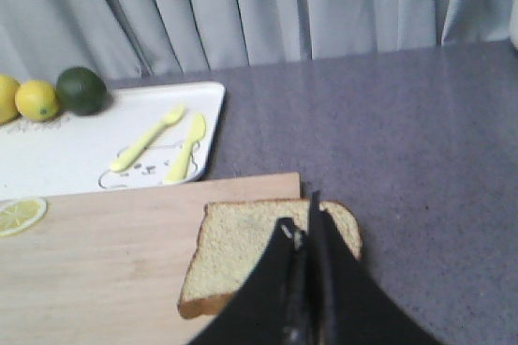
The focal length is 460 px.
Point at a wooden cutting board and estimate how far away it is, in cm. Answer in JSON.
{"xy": [92, 276], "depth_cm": 40.3}
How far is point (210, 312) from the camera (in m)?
0.35
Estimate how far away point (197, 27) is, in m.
0.80
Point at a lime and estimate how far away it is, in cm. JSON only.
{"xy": [81, 92], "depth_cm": 66.9}
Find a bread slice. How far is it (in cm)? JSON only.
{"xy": [236, 229], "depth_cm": 41.0}
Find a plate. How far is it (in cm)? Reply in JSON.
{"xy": [61, 156], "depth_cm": 60.8}
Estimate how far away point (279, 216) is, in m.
0.42
